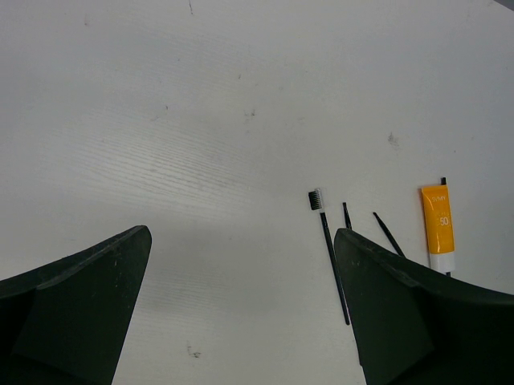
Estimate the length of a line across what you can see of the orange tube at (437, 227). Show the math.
Actual span ≈ 3.6 cm
Edges: (425, 229), (452, 226)
Span in pixels = √((452 - 425)² + (229 - 226)²) = 27 px
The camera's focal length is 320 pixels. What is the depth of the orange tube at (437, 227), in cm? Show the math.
Distance from the camera = focal length × actual span / span in pixels = 320 × 3.6 / 27 = 42.7 cm
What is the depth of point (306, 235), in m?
0.373
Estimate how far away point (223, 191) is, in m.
0.345
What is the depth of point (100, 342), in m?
0.104
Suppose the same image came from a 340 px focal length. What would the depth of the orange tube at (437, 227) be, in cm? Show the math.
Distance from the camera = focal length × actual span / span in pixels = 340 × 3.6 / 27 = 45.3 cm
